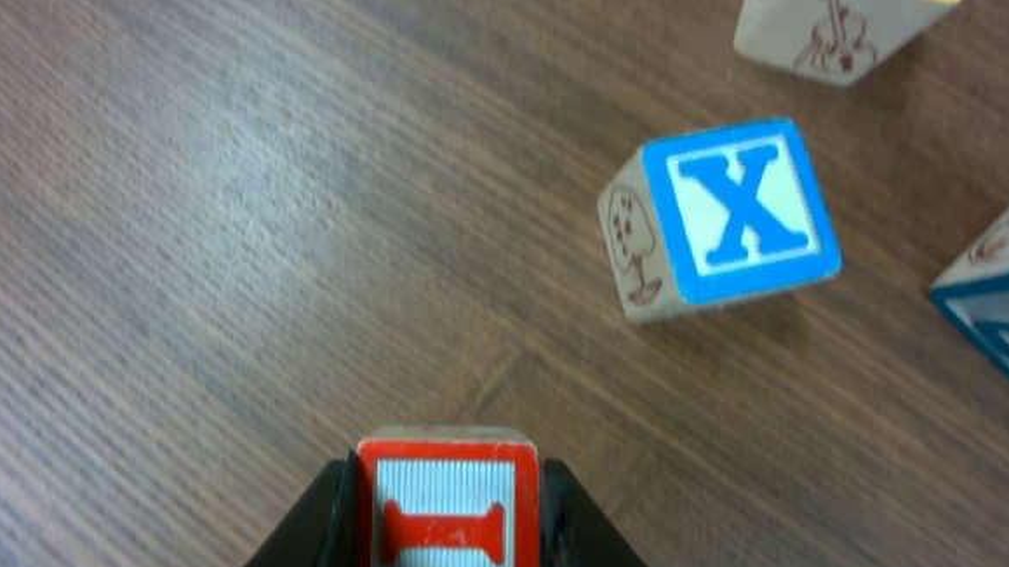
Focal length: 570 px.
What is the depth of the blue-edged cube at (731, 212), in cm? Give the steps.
Real span ~ 4.0 cm
Opposite edges: (605, 241), (819, 192)
Apparent span = sqrt((819 - 605)**2 + (241 - 192)**2) = 220 px
Depth = focal length * real span / apparent span = 570 * 4.0 / 220 = 10.4 cm
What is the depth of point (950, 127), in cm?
13.3
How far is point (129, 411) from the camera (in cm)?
12.1
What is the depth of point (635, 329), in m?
0.125
